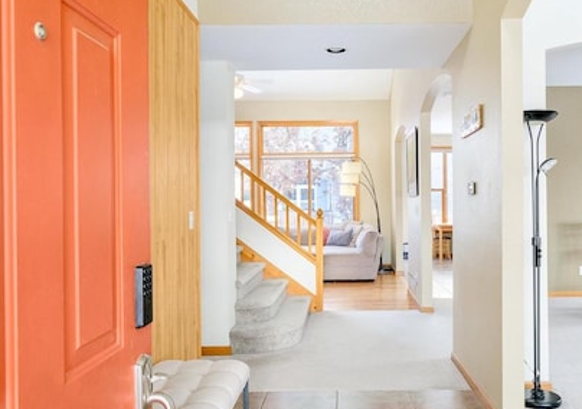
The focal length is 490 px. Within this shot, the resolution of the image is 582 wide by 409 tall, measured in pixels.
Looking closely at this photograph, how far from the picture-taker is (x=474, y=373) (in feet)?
10.3

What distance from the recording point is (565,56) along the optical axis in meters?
4.83

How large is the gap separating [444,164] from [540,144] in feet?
25.2

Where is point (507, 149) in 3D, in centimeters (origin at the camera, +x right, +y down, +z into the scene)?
(118, -30, 252)

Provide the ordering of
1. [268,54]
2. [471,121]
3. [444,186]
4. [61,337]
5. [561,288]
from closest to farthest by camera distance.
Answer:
1. [61,337]
2. [471,121]
3. [268,54]
4. [561,288]
5. [444,186]

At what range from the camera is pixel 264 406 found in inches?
121

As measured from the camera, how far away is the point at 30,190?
29.7 inches

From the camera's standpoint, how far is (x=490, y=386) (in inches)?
111

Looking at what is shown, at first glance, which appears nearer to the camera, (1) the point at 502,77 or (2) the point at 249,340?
(1) the point at 502,77

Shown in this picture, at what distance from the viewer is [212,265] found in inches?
167

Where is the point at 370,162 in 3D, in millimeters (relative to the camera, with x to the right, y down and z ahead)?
(1622, -850, 9641)

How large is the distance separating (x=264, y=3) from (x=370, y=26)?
700mm

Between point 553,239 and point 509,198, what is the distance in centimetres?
424

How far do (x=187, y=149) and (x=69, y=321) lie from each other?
8.66 feet

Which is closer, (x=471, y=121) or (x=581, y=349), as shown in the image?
(x=471, y=121)

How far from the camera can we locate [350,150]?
976cm

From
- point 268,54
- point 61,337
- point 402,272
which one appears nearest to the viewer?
point 61,337

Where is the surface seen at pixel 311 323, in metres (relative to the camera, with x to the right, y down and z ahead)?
(0.24, 1.28, 5.23)

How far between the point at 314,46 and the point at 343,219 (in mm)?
6472

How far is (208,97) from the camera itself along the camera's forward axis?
13.8 ft

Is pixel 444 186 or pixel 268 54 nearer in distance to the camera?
pixel 268 54

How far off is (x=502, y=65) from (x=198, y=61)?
6.65 ft

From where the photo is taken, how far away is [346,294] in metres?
6.93
